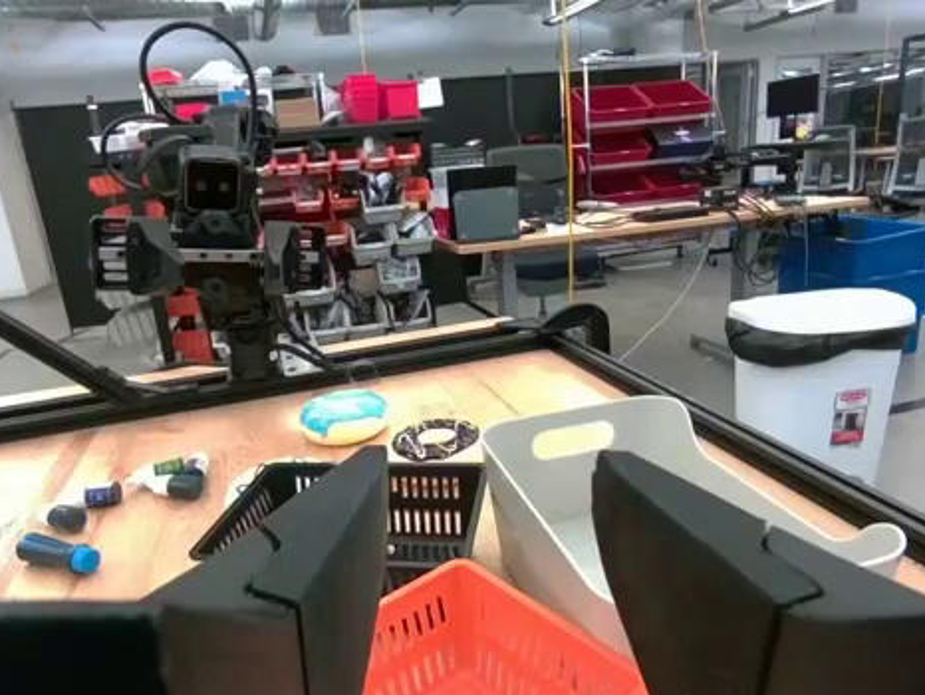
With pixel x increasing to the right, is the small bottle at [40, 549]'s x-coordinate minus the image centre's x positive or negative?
negative
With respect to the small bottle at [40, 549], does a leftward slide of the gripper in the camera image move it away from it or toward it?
toward it
